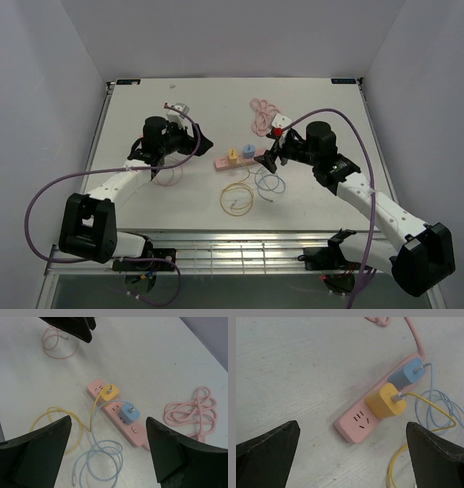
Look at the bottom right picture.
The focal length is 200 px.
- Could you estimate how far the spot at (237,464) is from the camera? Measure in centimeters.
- 7.9 cm
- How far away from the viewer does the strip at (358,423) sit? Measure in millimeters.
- 279 mm
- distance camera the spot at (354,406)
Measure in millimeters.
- 283 mm
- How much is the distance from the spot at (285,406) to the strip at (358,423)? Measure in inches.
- 4.0 in
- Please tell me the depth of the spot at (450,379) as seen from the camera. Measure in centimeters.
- 41.8 cm
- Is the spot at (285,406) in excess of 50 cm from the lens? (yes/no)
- No
